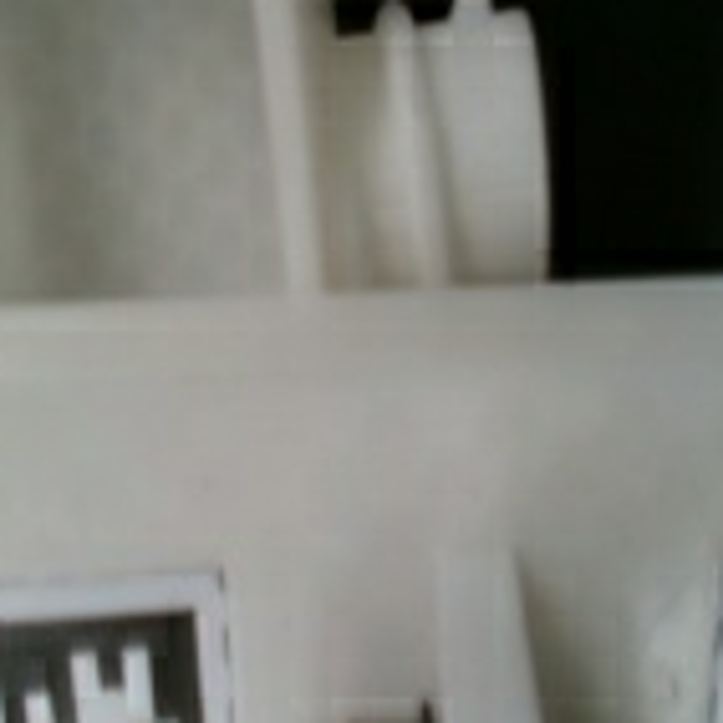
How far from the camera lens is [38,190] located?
12.9cm

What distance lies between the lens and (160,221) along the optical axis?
0.13 metres

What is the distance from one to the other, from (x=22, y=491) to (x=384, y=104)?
0.04 metres

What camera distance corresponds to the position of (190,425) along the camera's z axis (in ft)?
0.23

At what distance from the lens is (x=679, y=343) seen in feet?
0.22

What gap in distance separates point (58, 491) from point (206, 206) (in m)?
0.06

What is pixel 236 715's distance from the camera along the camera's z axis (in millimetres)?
75

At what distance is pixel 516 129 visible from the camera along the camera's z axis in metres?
0.09

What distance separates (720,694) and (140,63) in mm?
95

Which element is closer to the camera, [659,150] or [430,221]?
[430,221]

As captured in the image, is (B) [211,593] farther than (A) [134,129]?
No

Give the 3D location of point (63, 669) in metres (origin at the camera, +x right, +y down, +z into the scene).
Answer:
(-0.027, 0.016, 0.075)

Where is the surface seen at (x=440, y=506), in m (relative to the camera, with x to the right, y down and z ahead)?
(0.007, 0.007, 0.070)

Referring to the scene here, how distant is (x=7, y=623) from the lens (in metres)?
0.07

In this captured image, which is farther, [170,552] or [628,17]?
[628,17]

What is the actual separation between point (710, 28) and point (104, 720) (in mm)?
102

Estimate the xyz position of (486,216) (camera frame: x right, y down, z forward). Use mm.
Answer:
(14, -9, 89)

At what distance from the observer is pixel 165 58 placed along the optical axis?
124 mm

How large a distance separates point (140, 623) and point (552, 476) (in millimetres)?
38

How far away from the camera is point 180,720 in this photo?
7.6cm

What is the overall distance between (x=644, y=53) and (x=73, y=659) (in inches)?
3.72
